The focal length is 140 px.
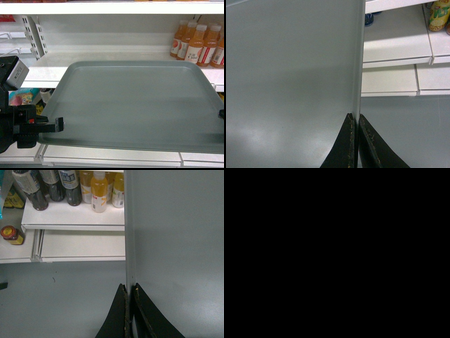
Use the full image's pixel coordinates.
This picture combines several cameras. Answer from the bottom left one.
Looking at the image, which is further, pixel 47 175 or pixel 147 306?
pixel 47 175

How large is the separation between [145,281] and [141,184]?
0.088 meters

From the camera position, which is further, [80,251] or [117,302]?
[80,251]

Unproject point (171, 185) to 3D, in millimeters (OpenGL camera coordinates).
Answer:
(51, 65, -128)

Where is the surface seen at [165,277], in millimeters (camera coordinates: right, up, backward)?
(39, -16, -108)

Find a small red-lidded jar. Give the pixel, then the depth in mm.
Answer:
(10,235), 698 mm

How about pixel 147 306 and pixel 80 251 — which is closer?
pixel 147 306

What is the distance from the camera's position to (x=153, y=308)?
73mm

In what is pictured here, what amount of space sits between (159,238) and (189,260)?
30 mm

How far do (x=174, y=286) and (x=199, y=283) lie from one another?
0.79 inches

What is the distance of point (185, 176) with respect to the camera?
13.2 centimetres

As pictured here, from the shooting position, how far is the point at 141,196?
0.125 meters

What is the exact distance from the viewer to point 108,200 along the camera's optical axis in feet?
2.104

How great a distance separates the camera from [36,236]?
32.09 inches

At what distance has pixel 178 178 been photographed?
0.432 feet

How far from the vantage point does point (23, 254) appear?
77.4 centimetres

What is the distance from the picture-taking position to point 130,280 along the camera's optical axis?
94 mm
